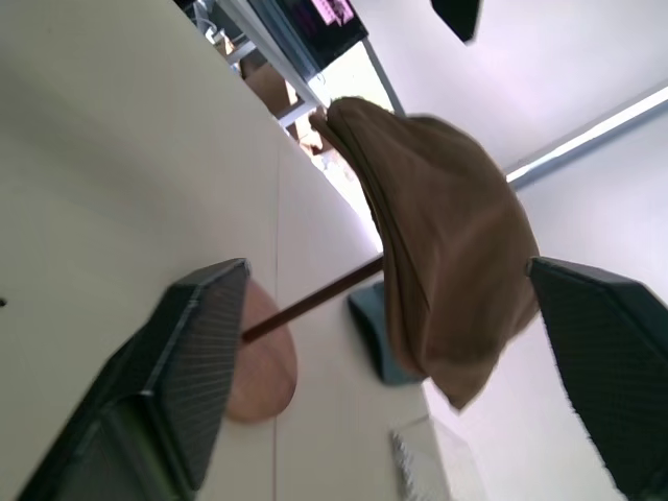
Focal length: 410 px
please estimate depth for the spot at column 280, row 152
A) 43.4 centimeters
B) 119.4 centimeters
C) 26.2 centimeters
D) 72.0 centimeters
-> D
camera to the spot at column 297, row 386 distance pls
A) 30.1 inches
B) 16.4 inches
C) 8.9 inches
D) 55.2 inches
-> B
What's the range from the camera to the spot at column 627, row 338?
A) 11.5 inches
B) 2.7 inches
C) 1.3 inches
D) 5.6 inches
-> B
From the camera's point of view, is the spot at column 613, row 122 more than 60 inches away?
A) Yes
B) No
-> B
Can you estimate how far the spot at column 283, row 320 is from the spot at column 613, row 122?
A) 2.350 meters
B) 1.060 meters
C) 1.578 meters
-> B
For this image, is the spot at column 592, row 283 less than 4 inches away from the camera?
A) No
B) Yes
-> B
